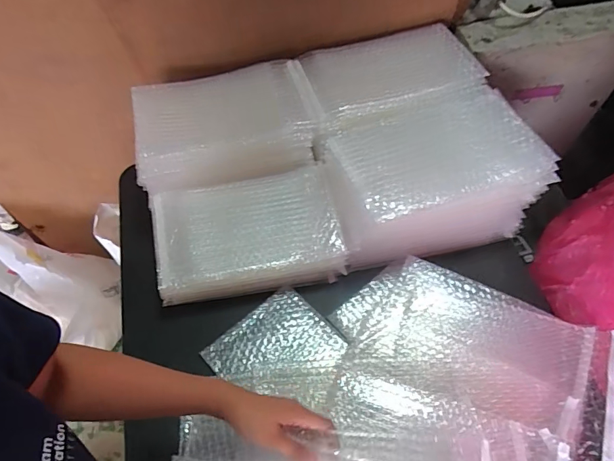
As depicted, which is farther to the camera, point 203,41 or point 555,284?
point 203,41

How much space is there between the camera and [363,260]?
728 mm

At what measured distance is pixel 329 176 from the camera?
74.1cm

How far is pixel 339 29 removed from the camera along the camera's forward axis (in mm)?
883

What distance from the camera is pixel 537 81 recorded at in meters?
0.942

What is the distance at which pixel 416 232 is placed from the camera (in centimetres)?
70.1

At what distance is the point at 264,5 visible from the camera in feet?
2.653

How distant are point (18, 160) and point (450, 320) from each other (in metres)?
0.971

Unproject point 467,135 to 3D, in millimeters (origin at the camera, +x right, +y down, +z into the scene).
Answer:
(246, -141, 709)

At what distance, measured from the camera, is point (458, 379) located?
589 mm

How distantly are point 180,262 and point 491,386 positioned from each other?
48.6cm

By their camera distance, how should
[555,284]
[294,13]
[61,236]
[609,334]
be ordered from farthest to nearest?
[61,236] > [294,13] > [555,284] > [609,334]

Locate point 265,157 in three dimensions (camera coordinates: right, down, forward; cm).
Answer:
(-7.4, -11.9, 73.5)

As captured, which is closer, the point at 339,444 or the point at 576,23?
the point at 339,444

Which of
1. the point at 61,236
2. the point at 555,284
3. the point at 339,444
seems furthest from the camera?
the point at 61,236

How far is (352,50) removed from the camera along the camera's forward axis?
0.847 meters

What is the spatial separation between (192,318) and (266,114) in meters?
0.356

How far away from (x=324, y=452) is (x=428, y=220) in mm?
382

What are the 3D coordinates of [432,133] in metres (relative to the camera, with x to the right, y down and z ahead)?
(0.193, -0.147, 0.714)

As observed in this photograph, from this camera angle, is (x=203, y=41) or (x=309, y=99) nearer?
(x=309, y=99)

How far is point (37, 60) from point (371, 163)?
2.011ft

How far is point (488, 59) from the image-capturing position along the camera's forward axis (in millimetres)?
893

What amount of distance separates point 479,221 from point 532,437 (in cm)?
32.8
